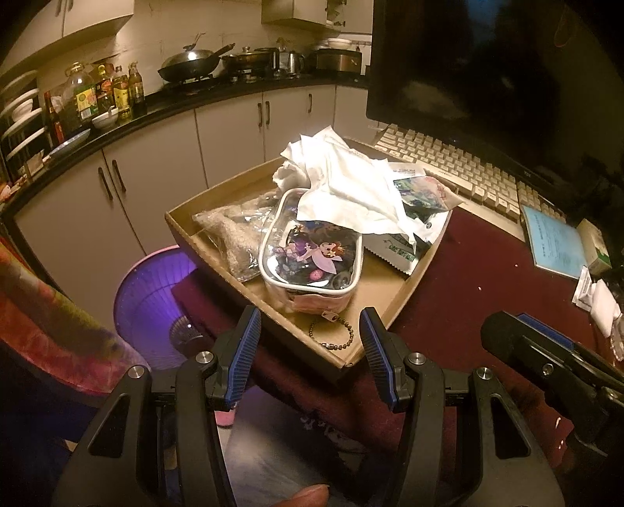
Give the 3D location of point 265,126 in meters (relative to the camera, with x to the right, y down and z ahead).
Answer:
(-0.219, -0.644, 1.055)

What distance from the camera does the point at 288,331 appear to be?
0.123 m

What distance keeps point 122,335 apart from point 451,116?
0.794 metres

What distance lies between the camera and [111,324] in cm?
73.2

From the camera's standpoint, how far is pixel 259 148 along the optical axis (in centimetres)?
110.6

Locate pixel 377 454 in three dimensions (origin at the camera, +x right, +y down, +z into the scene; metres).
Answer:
(0.046, 0.134, 0.117)

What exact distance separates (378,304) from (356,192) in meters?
0.091

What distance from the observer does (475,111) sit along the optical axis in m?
0.294

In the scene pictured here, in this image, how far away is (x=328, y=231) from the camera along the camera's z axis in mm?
176

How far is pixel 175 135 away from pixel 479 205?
2.999 feet

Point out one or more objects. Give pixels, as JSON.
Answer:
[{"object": "clear zip pouch", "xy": [312, 257]}, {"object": "shallow cardboard tray", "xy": [393, 300]}]

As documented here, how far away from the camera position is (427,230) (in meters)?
0.201

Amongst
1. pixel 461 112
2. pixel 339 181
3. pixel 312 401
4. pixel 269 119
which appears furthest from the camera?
pixel 269 119

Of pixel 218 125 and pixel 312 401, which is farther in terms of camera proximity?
pixel 218 125

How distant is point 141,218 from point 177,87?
68.1 cm

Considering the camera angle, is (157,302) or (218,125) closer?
(157,302)

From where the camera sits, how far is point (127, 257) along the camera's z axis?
0.725m

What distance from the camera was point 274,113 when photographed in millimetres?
1065
